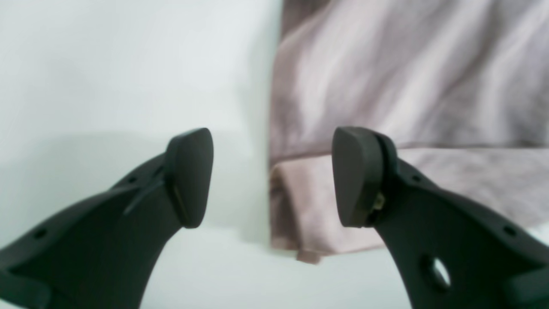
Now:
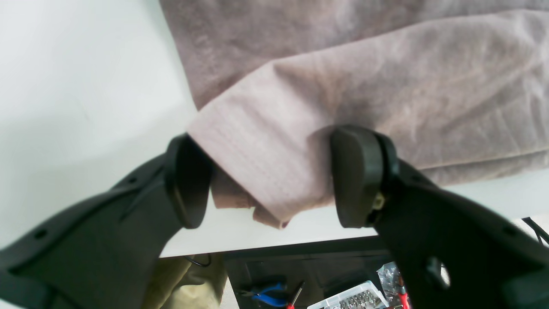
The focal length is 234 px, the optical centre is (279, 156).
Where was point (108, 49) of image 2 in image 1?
[183, 264]
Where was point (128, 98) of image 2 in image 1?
[189, 289]
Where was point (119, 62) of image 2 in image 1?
[189, 271]
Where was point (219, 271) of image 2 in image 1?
out of view
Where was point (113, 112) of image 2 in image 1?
[174, 296]
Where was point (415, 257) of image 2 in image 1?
on the gripper
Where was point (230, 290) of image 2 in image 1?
out of view
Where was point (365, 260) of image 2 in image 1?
out of view
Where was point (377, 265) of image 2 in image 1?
out of view
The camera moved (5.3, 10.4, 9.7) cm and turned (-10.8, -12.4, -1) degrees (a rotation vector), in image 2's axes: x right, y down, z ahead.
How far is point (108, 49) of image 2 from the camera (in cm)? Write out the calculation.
Same point in image 1: (183, 264)
Lens distortion: small
Corrected for the turn = (183, 264) rotated by (10.8, 12.4, 1) degrees = (241, 208)
Shift in y = 208 - 49 = 159 px
Pixels from centre = 208 - 156 = 52 px
Depth = (focal length * move down - pixels from centre * move ahead) / shift = (234 * 10.4 - 52 * 9.7) / 159 = (2433.6 - 504.4) / 159 = 1929.2 / 159 = 12.1 cm
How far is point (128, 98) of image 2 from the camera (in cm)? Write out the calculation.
Same point in image 1: (189, 289)
Lens distortion: small
Corrected for the turn = (189, 289) rotated by (10.8, 12.4, 1) degrees = (247, 229)
Shift in y = 229 - 98 = 131 px
Pixels from centre = 229 - 156 = 73 px
Depth = (focal length * move down - pixels from centre * move ahead) / shift = (234 * 10.4 - 73 * 9.7) / 131 = (2433.6 - 708.1) / 131 = 1725.5 / 131 = 13.2 cm
